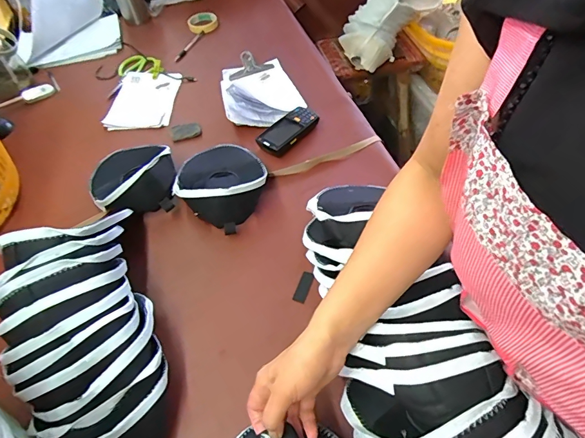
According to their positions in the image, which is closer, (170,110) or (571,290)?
(571,290)

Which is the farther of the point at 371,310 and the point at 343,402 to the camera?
the point at 343,402

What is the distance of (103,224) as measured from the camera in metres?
0.61

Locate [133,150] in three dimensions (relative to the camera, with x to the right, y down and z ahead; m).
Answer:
(-0.346, -0.149, 0.867)

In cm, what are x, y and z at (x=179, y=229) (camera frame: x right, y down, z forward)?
(-20.9, 2.0, 73.6)

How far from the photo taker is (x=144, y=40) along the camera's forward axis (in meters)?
1.12

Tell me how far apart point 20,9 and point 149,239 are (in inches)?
42.29

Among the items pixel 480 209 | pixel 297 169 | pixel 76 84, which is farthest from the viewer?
pixel 76 84

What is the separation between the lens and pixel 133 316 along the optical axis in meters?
0.53

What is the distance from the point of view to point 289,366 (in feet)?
1.39

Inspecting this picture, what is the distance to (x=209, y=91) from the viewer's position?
983 mm

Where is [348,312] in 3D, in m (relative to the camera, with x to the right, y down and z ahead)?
(0.062, 0.102, 0.435)

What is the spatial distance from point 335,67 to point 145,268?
0.95 m

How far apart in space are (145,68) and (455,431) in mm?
1059

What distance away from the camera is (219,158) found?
0.81 metres

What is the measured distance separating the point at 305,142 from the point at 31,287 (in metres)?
0.55

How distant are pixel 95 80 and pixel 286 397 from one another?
39.67 inches

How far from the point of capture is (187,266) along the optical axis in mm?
697

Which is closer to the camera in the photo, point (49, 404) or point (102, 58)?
point (49, 404)

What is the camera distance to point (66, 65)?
1136 mm

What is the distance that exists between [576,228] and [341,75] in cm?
118.8

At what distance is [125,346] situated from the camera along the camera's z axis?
49.6 cm

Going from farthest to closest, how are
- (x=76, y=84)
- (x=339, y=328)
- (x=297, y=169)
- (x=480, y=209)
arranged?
(x=76, y=84)
(x=297, y=169)
(x=339, y=328)
(x=480, y=209)
